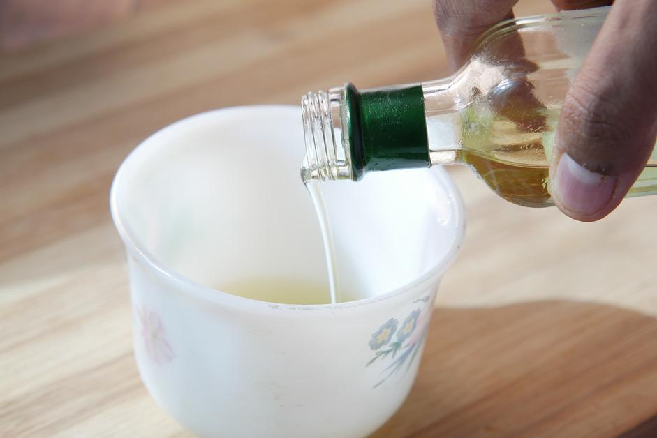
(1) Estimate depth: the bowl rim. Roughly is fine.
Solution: About 319 mm
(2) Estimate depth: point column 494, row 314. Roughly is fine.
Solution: About 423 mm
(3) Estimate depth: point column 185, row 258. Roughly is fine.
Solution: About 404 mm
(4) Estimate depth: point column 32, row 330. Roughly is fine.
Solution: About 405 mm
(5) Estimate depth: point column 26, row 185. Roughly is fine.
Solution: About 465 mm
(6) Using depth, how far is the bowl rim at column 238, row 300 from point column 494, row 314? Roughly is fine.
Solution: About 132 mm
